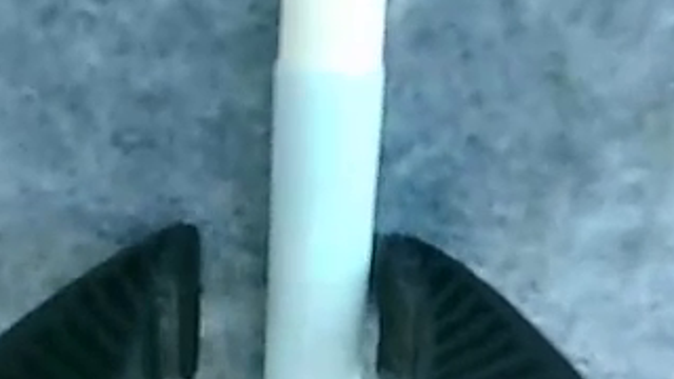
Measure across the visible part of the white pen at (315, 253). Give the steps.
True size: about 1.4 cm
Edge pixels: (269, 250), (372, 257)
Apparent size = sqrt((372 - 269)^2 + (257 - 250)^2) = 103 px
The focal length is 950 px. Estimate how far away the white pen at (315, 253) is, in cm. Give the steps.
Distance = focal length * true size / apparent size = 950 * 1.4 / 103 = 12.9 cm
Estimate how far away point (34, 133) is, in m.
0.131
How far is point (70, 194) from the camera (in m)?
0.134
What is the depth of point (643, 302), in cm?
13.7
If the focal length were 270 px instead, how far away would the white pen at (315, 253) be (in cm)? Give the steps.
Distance = focal length * true size / apparent size = 270 * 1.4 / 103 = 3.7 cm
